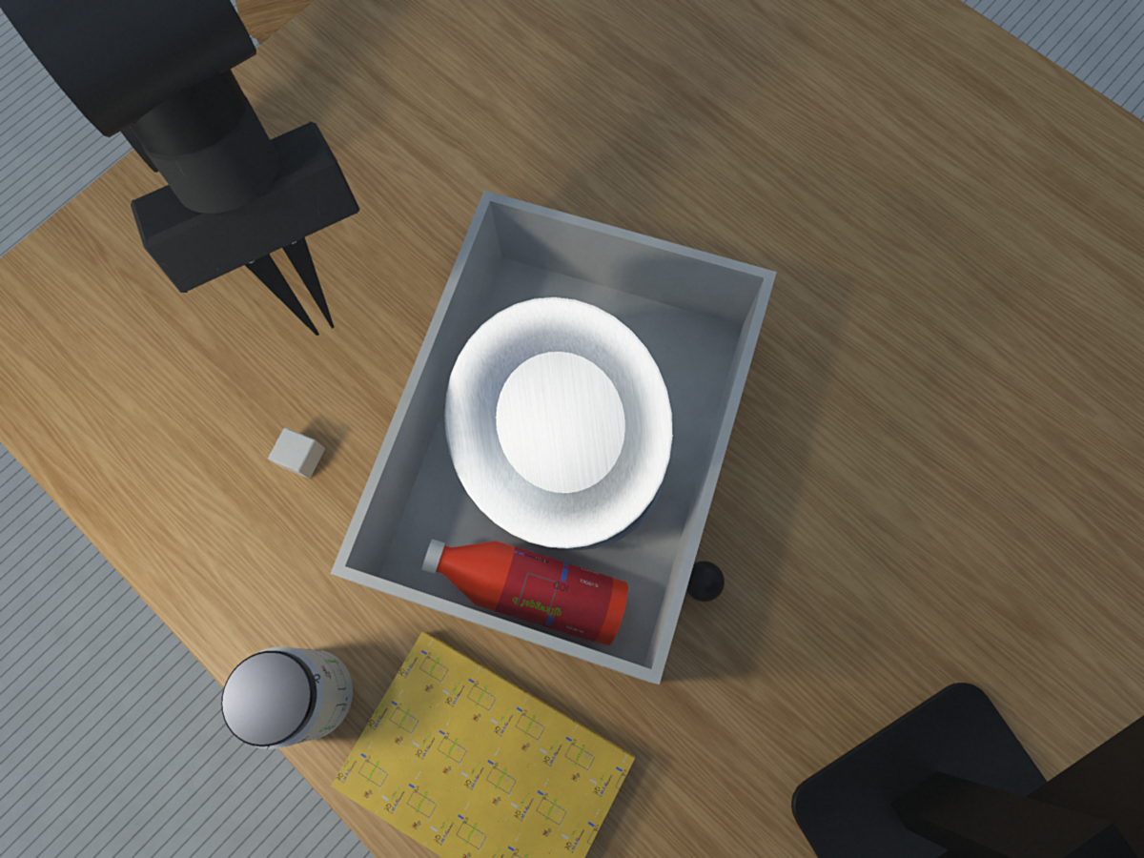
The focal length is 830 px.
[INFO] depth at the jar @ 286,697: 27.6 inches
[INFO] depth at the bottle @ 533,587: 29.9 inches
[INFO] depth at the ball @ 705,582: 31.4 inches
[INFO] depth at the book @ 480,764: 30.3 inches
[INFO] depth at pixel 117,112: 18.8 inches
[INFO] depth at pixel 221,719: 64.9 inches
[INFO] pixel 1122,182 depth estimate: 37.6 inches
